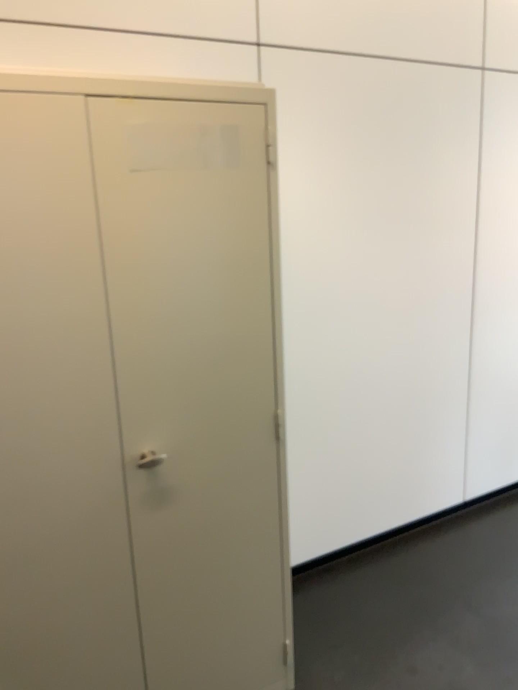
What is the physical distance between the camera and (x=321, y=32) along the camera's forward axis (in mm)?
2150

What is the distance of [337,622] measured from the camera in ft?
7.41

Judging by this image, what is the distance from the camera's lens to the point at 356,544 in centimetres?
271

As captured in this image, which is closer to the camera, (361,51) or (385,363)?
(361,51)

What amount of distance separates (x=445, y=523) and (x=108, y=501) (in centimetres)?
198

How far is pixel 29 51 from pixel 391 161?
4.63 feet

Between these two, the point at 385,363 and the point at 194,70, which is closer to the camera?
the point at 194,70

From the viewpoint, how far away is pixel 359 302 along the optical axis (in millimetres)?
2453

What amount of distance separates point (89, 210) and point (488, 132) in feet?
6.63

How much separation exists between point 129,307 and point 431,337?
1.68 meters

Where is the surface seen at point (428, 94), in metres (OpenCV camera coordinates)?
(0.71, -1.02, 2.44)

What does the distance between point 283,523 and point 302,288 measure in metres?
0.89

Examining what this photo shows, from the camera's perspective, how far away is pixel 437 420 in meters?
2.82

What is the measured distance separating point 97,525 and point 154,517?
0.51ft

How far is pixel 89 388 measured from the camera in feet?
4.75

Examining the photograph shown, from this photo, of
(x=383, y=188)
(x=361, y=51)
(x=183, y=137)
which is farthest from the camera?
(x=383, y=188)

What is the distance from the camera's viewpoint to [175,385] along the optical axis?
156cm

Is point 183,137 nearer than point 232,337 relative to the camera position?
Yes

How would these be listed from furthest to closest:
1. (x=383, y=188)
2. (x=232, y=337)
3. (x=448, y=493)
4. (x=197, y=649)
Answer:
(x=448, y=493) > (x=383, y=188) > (x=197, y=649) > (x=232, y=337)

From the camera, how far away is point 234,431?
168 cm

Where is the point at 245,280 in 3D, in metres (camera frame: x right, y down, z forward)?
(-0.03, -0.16, 1.61)

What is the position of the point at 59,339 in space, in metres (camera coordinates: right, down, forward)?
(-0.47, 0.01, 1.39)

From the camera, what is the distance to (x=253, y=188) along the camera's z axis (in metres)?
1.57
